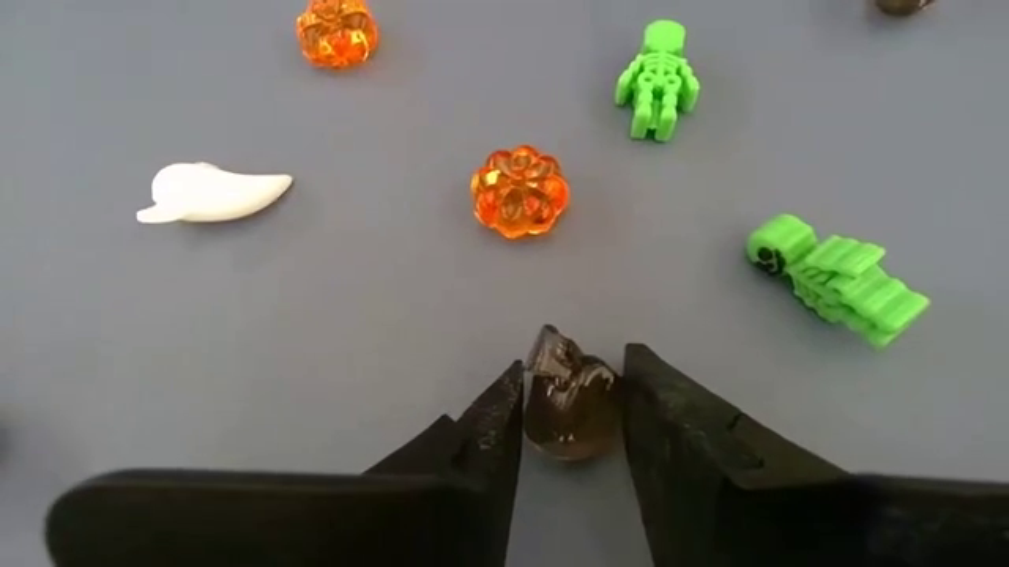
The picture puts the white ghost located at column 212, row 192 at a depth of 12.8 centimetres.
The estimated width of the orange pumpkin located at column 517, row 191 is 2.3 centimetres.
Measured from the camera, the orange pumpkin located at column 517, row 191 is 12.2 centimetres away.
The orange pumpkin located at column 517, row 191 lies at a distance from the white ghost located at column 212, row 192 of about 7.7 centimetres.
